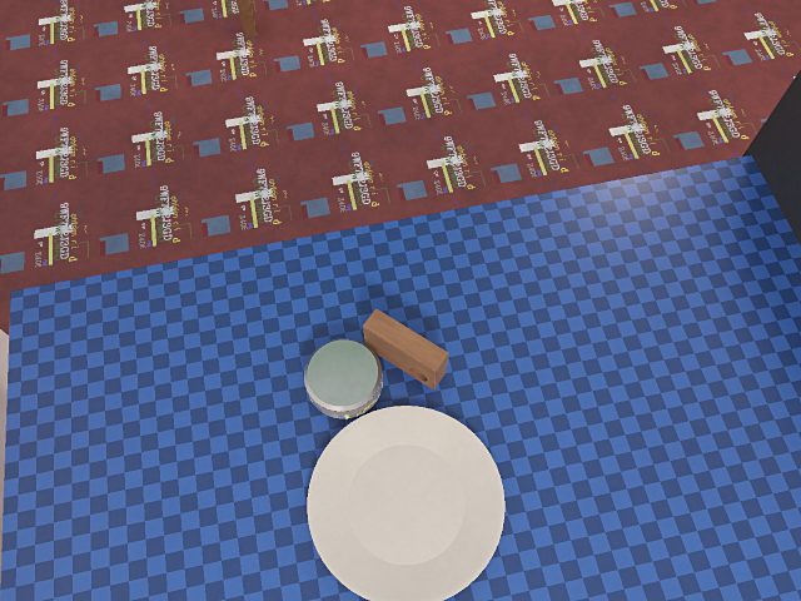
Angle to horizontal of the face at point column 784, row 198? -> 89°
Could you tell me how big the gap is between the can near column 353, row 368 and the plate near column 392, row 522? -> 5 millimeters
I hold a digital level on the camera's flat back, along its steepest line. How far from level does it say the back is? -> 27°
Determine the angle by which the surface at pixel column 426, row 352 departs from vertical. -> 90°
